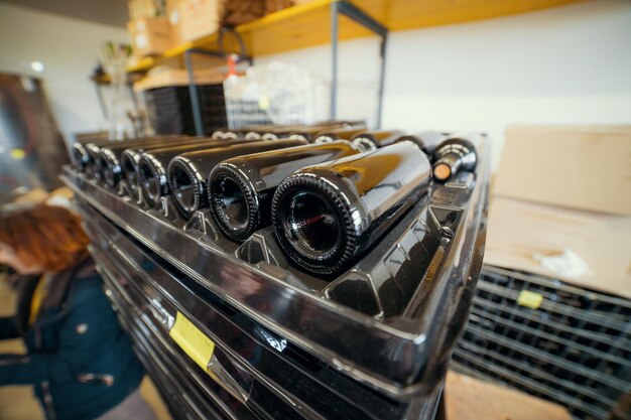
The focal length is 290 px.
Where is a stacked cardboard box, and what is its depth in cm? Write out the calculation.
Location: (565, 204)
Endpoints: (551, 128), (578, 283)
Apparent size = √((578 - 551)² + (283 - 128)²) = 157 px
Physical size ≈ 36.6 cm
Distance from the camera = focal length · physical size / apparent size = 290 · 36.6 / 157 = 67.6 cm
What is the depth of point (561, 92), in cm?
84.2
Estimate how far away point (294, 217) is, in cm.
28.0
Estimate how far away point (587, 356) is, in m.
0.702
